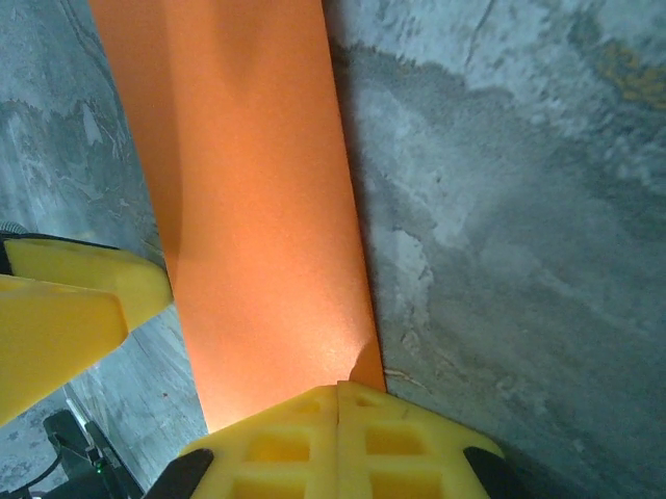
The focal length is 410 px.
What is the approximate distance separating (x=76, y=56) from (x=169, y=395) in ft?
0.527

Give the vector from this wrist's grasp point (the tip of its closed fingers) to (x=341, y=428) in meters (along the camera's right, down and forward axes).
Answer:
(0.000, -0.005, -0.024)

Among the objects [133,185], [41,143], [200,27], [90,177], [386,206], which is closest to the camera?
[386,206]

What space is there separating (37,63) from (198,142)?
0.171m

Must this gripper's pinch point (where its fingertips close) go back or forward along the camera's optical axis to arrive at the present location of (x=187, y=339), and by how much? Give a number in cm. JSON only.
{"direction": "forward", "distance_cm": 6.1}

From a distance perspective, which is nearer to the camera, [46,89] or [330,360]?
[330,360]

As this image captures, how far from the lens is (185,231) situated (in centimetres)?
12.8

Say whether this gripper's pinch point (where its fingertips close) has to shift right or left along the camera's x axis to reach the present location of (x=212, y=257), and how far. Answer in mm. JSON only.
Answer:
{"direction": "left", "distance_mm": 37}

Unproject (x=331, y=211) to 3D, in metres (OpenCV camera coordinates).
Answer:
(-0.001, -0.007, 0.078)

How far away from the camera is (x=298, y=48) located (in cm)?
7.2

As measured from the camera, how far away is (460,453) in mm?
62

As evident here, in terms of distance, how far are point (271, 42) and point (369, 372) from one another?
6.8cm

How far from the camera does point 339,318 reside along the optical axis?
85 mm

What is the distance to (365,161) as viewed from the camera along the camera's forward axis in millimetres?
71

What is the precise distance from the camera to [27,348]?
97mm

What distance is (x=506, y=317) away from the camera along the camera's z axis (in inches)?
2.35

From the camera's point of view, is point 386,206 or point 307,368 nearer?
point 386,206

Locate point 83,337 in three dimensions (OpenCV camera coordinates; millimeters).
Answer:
(-66, 23, 106)

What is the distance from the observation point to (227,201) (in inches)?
4.08

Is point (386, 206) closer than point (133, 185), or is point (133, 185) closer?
point (386, 206)

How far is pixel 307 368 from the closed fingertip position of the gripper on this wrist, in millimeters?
12

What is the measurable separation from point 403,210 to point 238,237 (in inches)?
2.05

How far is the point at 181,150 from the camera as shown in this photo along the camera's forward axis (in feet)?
0.375

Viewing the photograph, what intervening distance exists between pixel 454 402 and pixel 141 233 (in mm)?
143

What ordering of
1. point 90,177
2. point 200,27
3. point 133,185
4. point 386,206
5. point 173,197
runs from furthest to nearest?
point 90,177, point 133,185, point 173,197, point 200,27, point 386,206

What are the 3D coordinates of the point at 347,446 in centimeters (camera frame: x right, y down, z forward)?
(0.2, 3.1, 6.4)

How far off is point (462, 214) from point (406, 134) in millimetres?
15
